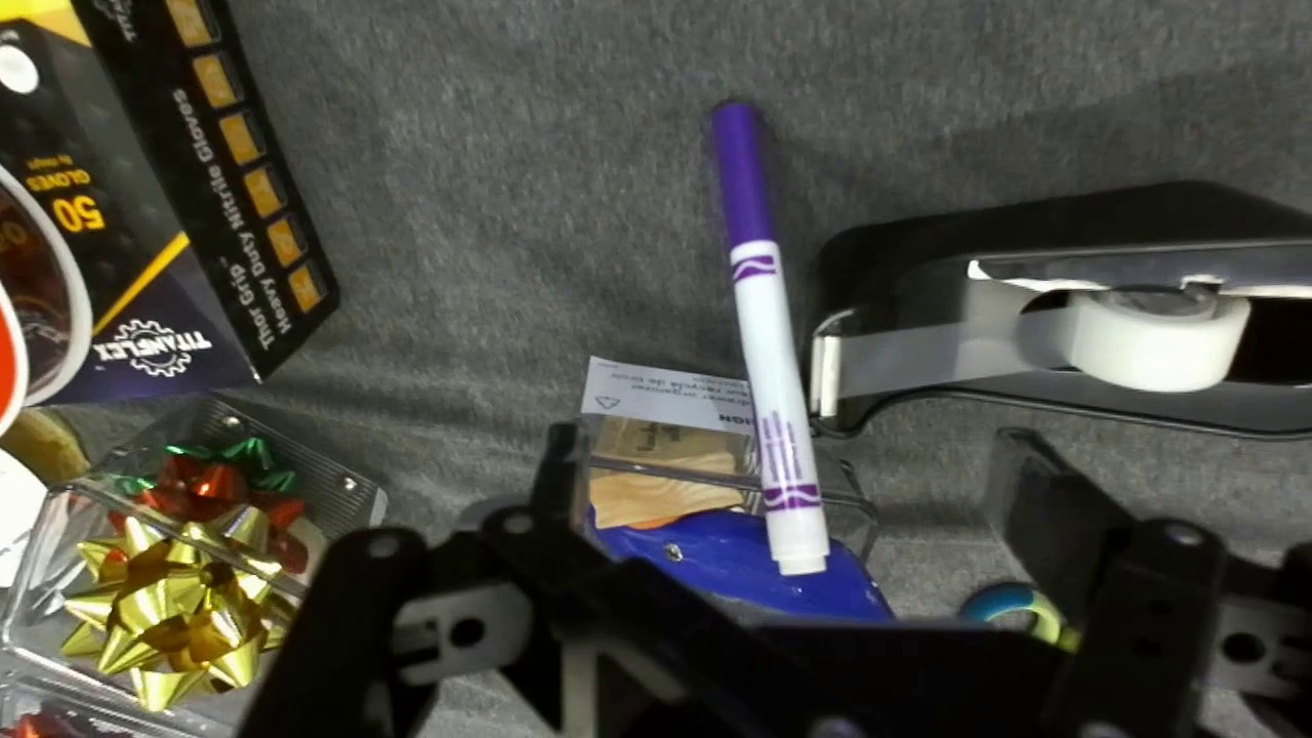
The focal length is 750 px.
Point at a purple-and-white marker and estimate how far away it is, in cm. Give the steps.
Pixel: (790, 483)
Edges: (725, 102), (804, 573)
Apparent size = sqrt((804 - 725)^2 + (573 - 102)^2) = 478 px
True size ≈ 14.8 cm
Depth = focal length * true size / apparent size = 750 * 14.8 / 478 = 23.2 cm
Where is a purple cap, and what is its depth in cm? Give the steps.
Pixel: (735, 114)
Edges: (731, 101), (750, 240)
Apparent size = sqrt((750 - 731)^2 + (240 - 101)^2) = 140 px
True size ≈ 4.6 cm
Depth = focal length * true size / apparent size = 750 * 4.6 / 140 = 24.6 cm
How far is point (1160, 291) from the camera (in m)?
0.202
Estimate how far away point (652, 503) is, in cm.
26.0
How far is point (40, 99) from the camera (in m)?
0.197
